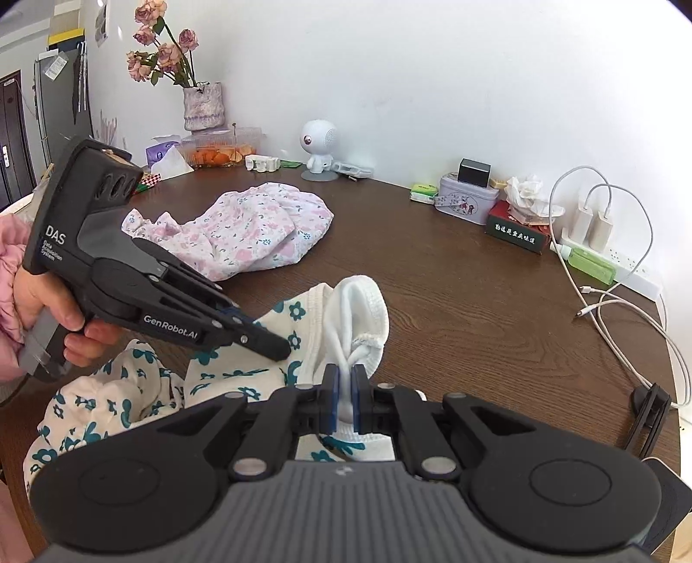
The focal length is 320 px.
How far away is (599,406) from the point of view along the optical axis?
23.2 cm

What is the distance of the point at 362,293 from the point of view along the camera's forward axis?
161mm

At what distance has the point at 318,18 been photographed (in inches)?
21.18

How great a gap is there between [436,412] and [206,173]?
0.826 m

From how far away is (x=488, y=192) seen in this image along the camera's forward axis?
48.9cm

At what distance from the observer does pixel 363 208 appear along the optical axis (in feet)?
1.807

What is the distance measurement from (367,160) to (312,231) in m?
0.347

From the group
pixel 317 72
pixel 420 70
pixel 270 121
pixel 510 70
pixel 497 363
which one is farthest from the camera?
pixel 270 121

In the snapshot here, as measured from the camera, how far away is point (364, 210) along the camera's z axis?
54.2 centimetres

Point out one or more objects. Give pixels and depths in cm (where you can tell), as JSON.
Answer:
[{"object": "pink floral garment", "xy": [242, 230], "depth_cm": 40.9}, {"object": "charger cables", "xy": [623, 303]}, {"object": "teal-flower garment", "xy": [242, 381]}]

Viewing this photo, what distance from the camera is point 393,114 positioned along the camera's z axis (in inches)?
22.99

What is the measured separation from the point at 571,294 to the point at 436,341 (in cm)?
24.0

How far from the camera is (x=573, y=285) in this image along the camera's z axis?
1.176 feet

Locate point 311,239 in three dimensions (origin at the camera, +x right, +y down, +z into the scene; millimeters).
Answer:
(-48, -71, 413)

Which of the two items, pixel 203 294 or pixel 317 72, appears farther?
pixel 317 72

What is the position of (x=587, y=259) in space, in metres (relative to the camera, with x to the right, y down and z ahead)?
(0.377, -0.055, 0.406)

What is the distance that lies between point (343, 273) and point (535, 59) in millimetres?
485

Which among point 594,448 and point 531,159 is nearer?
point 594,448
